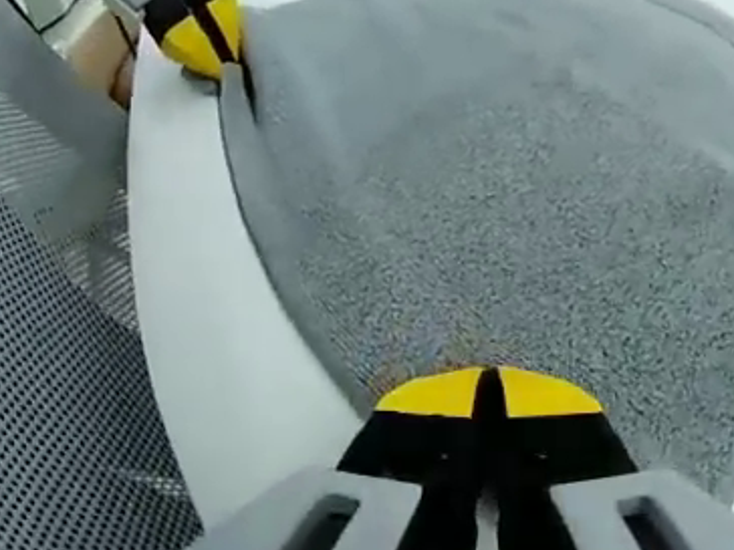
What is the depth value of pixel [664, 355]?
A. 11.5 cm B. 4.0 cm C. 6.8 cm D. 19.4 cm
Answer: A
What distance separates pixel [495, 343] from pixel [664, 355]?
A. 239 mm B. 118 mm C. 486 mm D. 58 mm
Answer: D
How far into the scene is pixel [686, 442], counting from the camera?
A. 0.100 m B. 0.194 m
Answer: A
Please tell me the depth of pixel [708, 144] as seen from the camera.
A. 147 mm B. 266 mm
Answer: A
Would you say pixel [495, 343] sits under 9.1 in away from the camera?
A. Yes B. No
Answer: A
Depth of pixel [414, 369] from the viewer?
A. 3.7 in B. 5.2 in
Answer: B
